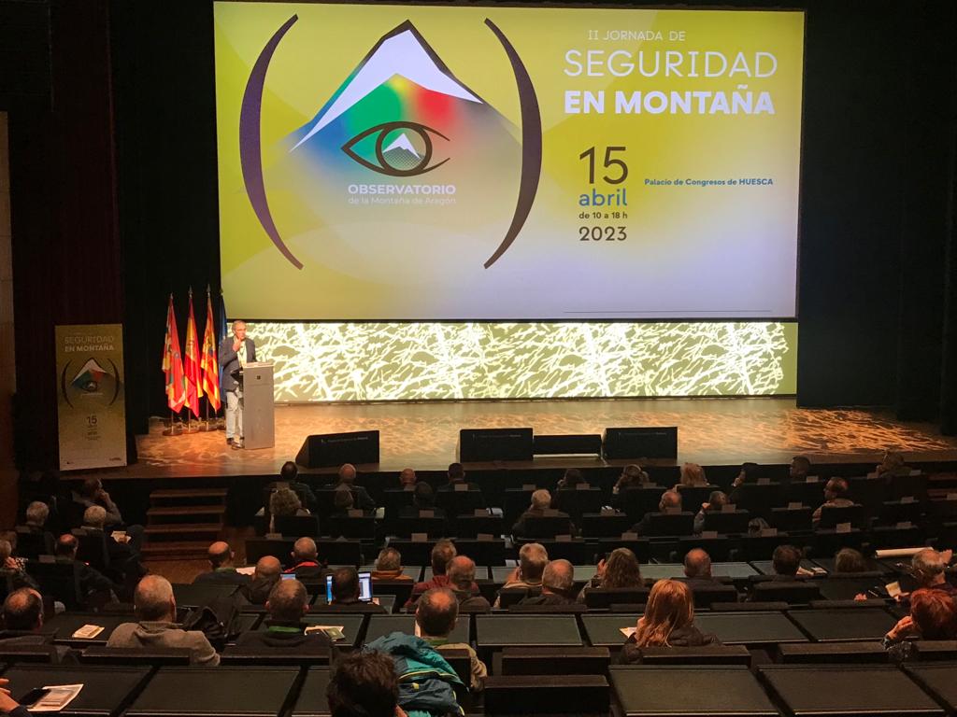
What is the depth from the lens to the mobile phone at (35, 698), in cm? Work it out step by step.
Edge pixels: (20, 705), (44, 687)
Actual size across the view ~ 7.9 cm
Apparent size = sqrt((44 - 20)**2 + (705 - 687)**2) = 30 px
Focal length ~ 1040 px
Distance = focal length * actual size / apparent size = 1040 * 7.9 / 30 = 273.9 cm
